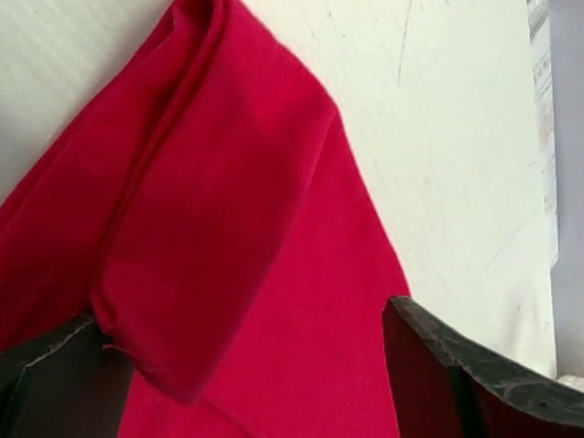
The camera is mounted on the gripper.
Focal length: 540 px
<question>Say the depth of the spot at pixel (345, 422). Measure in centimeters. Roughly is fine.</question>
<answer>27 centimeters</answer>
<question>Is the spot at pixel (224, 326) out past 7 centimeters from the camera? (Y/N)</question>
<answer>Y</answer>
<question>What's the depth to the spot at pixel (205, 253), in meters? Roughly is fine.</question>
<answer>0.14 meters</answer>
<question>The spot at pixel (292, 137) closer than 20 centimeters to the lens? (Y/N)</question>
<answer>Y</answer>
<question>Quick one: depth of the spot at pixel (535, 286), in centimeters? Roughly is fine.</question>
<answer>49 centimeters</answer>
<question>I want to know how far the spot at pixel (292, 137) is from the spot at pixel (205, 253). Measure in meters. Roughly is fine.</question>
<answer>0.05 meters</answer>
